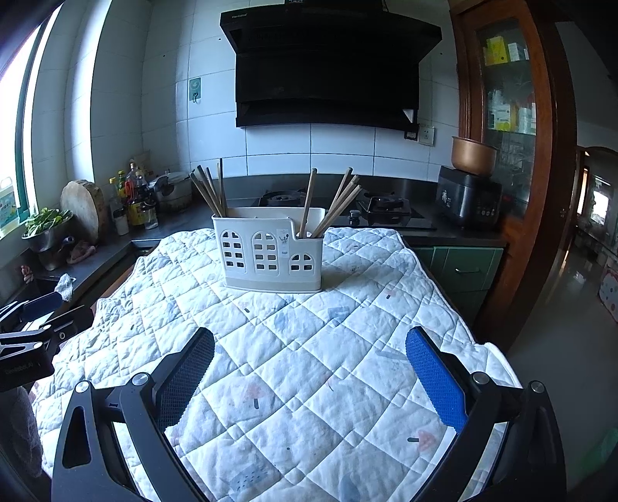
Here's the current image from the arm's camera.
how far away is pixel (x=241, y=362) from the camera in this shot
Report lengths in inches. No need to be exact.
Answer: Looks like 12 in.
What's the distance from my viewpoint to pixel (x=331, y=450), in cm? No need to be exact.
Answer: Roughly 19 cm from the viewpoint.
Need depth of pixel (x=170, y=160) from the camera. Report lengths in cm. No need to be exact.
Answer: Roughly 109 cm from the viewpoint.
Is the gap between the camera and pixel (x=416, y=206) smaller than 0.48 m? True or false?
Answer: False
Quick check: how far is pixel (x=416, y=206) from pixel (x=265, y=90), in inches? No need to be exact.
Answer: Best guess: 36 in.
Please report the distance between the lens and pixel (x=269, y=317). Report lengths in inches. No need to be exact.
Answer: I'd say 15 in.
